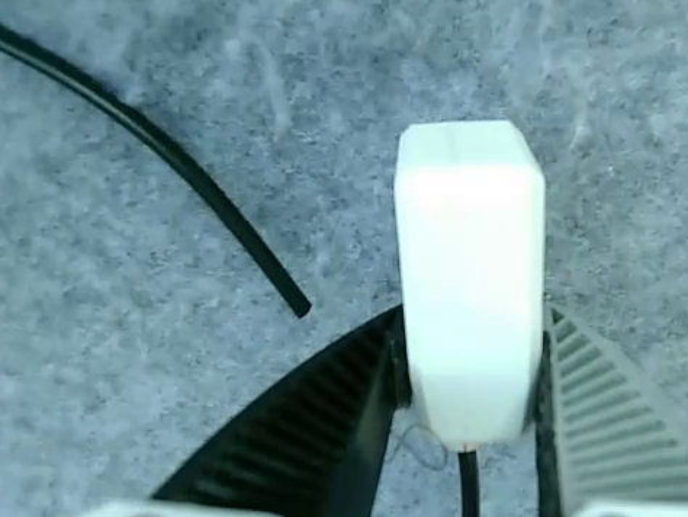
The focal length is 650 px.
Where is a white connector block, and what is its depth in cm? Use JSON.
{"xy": [468, 174], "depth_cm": 9.5}
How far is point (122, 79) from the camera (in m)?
0.13
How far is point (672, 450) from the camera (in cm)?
9.0
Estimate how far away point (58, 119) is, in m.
0.13
